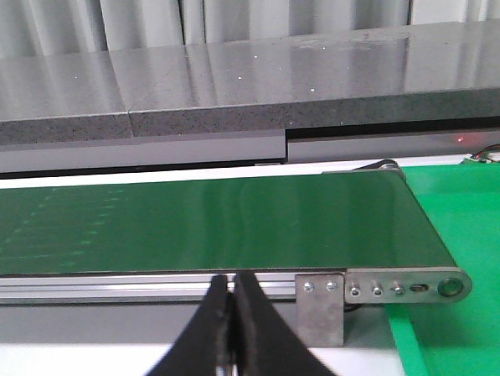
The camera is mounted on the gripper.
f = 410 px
fingertips to the metal bracket:
62 mm to the right / 112 mm down / 154 mm forward.
the green conveyor belt along-axis offset from the gripper tips:
222 mm.
the green conveyor belt side relative to gripper (left/right):
Left.
